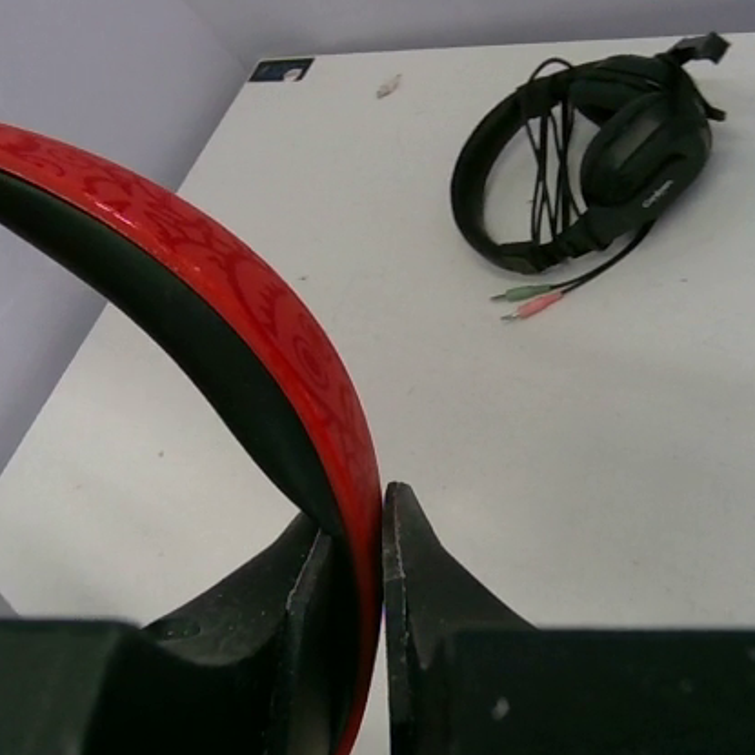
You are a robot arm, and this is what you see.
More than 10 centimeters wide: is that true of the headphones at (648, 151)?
yes

